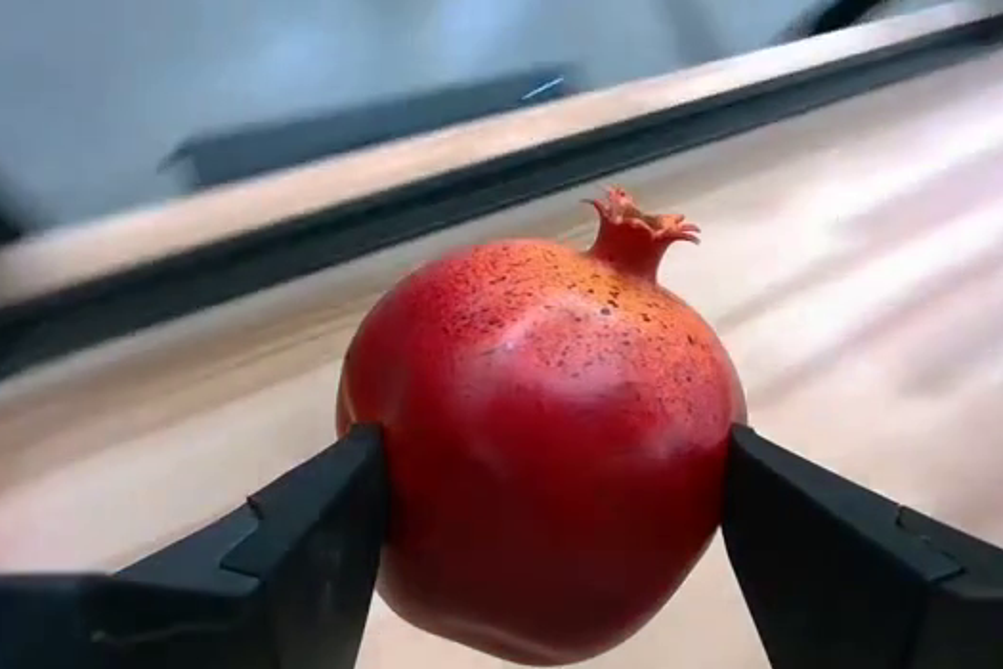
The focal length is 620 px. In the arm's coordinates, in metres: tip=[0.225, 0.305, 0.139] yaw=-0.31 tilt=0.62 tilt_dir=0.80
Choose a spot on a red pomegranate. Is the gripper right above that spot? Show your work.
Red pomegranate: at (541, 450)
Where the gripper would land: (563, 457)
Error right in the picture ≈ -0.009 m
Error up in the picture ≈ 0.000 m
Picture right, in the arm's axes = (cos(yaw), sin(yaw)) = (cos(-0.31), sin(-0.31)) = (0.952, -0.305)
Picture up, in the arm's axes = (-sin(yaw), cos(yaw)) = (0.305, 0.952)
Move = error right · picture right + error up · picture up = -0.009 · (0.952, -0.305) + 0.000 · (0.305, 0.952) = (-0.009, 0.003) m
New position = tip + move = (0.225, 0.305) + (-0.009, 0.003) = (0.216, 0.308) m
Distance to move = √((-0.009)² + 0.003²) = 0.009 m
Lined up (within 0.02 m)? 0.009 < 0.02, so yes
